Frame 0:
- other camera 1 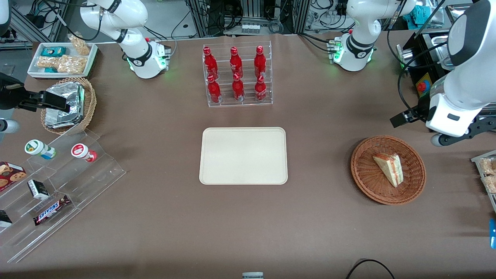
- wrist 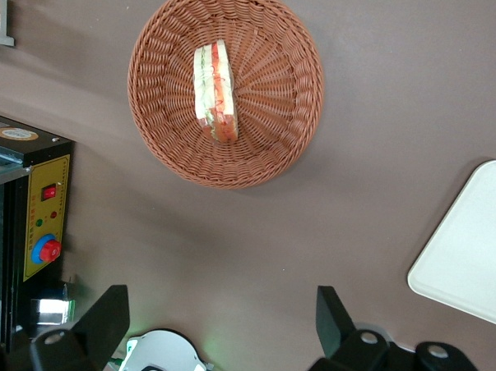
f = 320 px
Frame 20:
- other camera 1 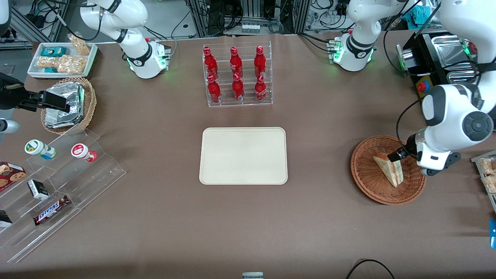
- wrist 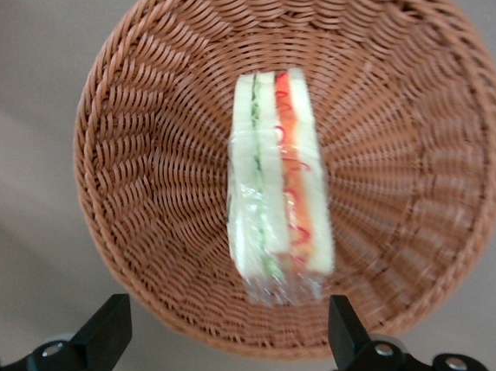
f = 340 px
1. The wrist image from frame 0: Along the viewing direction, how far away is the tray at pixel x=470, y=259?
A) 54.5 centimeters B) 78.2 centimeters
A) 54.5 centimeters
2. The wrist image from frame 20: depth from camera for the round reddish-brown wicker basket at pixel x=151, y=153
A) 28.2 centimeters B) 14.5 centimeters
A) 28.2 centimeters
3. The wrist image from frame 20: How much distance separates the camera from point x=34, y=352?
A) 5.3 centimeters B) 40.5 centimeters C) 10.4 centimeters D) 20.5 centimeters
C) 10.4 centimeters
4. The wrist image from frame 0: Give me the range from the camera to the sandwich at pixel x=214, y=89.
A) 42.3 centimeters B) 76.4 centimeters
A) 42.3 centimeters
